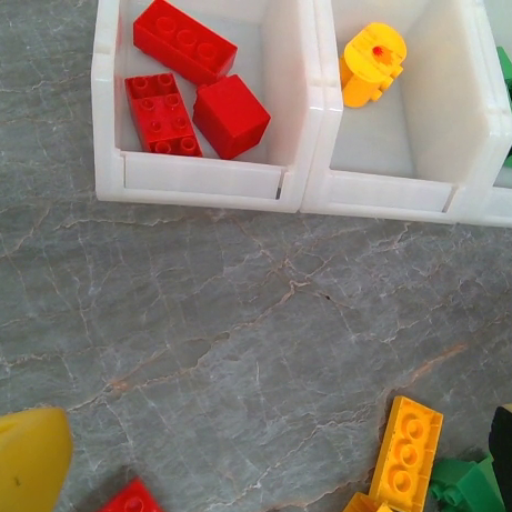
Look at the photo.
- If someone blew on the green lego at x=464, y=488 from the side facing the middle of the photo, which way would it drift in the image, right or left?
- Right
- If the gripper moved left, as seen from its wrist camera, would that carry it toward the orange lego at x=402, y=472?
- No
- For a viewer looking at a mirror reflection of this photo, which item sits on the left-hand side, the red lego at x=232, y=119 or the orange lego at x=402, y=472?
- The orange lego
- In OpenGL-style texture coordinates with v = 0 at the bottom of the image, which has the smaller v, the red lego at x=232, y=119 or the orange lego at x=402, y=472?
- The orange lego
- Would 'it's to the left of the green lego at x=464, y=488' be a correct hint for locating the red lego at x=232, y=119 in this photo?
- Yes
